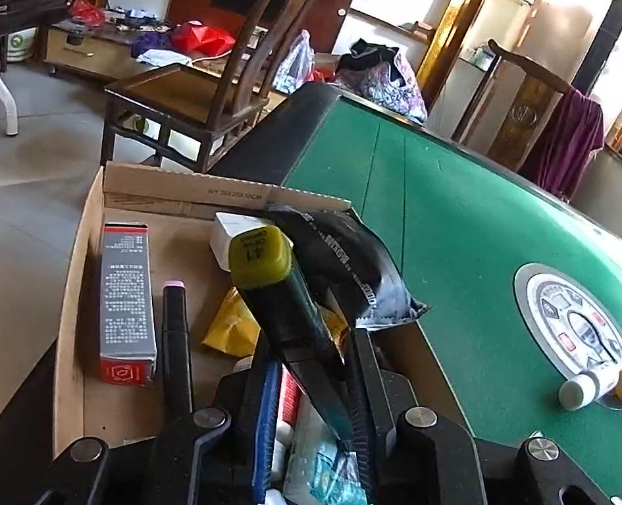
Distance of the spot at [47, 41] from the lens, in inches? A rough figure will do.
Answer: 76 in
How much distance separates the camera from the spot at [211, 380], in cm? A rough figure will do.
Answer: 21 cm
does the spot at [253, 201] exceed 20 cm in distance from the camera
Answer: Yes
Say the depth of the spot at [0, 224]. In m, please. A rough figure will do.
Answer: 1.13 m
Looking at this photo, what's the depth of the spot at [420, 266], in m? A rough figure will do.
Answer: 0.39 m
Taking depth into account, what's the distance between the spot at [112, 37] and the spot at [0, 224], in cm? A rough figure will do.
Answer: 135 cm
